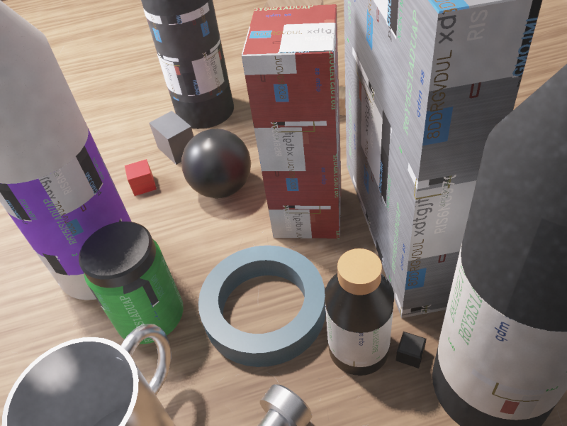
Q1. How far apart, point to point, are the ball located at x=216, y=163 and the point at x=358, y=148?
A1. 14 cm

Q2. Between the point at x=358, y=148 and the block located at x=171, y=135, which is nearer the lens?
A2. the point at x=358, y=148

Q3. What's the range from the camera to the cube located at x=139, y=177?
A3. 58 cm

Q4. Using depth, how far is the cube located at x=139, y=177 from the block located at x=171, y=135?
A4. 6 cm

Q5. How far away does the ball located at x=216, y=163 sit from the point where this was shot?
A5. 53 cm

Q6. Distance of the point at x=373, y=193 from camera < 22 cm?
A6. no

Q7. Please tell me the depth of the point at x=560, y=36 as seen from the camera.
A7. 73 cm

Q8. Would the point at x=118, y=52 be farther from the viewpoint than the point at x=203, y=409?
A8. yes

